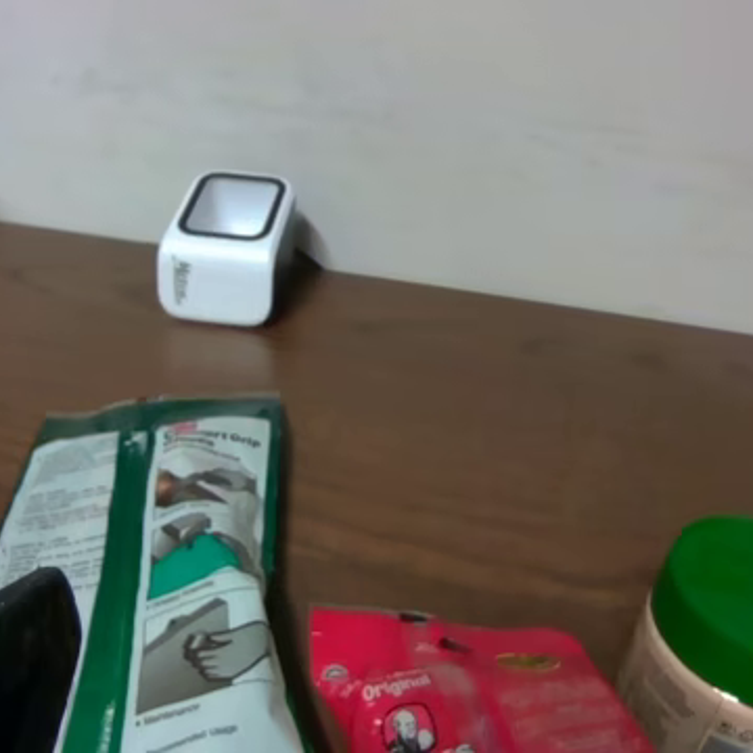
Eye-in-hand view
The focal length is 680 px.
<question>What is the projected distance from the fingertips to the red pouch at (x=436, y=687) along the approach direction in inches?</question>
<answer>3.7</answer>
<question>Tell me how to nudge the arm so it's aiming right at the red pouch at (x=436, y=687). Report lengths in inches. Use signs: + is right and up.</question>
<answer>+0.4, -4.8</answer>
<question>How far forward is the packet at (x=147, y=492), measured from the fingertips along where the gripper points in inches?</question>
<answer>7.5</answer>
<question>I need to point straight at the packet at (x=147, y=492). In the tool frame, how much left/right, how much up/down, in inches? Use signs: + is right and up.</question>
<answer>-4.8, -4.3</answer>
